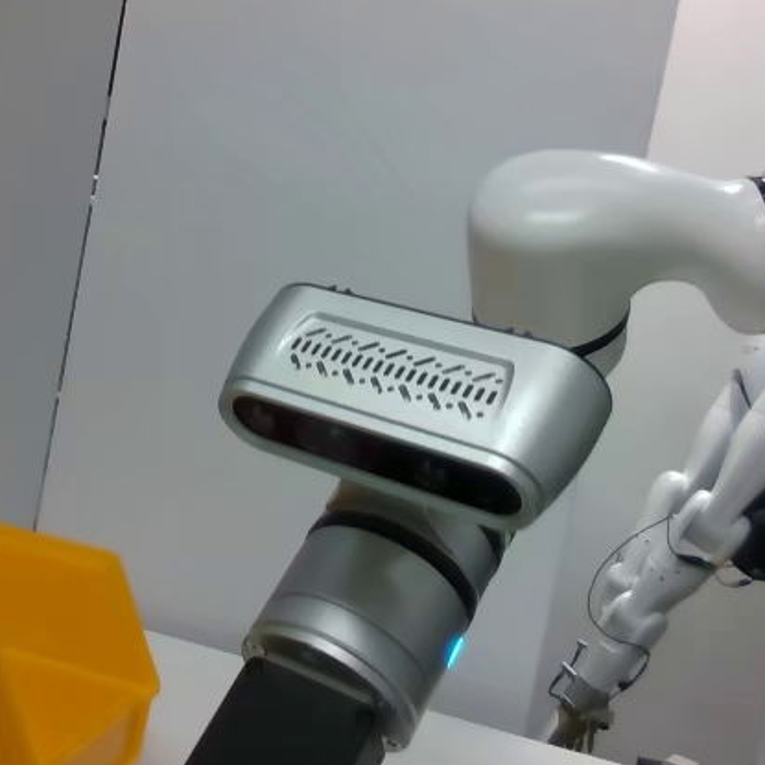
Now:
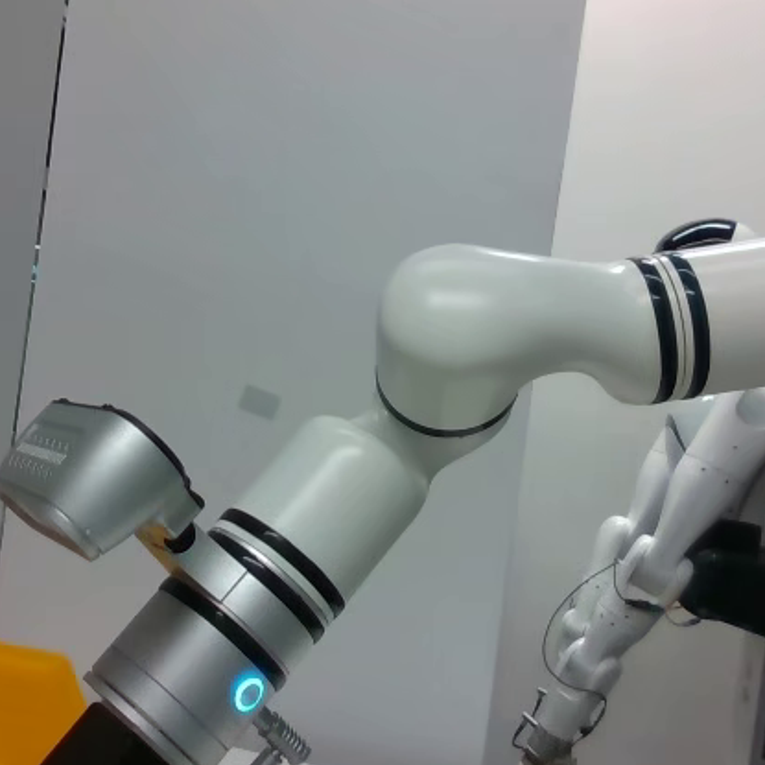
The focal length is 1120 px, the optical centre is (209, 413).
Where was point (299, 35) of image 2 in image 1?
out of view
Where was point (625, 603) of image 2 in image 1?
[677, 558]
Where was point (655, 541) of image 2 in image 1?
[712, 497]
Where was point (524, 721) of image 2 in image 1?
[562, 671]
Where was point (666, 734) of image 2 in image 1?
[705, 694]
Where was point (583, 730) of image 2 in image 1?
[621, 684]
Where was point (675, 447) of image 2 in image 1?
[740, 403]
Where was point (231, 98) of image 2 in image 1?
out of view
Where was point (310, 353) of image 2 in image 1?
[379, 268]
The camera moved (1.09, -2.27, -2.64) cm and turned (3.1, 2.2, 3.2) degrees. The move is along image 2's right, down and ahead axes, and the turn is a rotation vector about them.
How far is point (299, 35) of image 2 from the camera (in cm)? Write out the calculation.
Same point in image 1: out of view, so can't triangulate
Depth by eye ≈ 87.8 cm
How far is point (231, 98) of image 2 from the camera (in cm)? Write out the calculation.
Same point in image 1: out of view, so can't triangulate
Depth by eye ≈ 88.9 cm
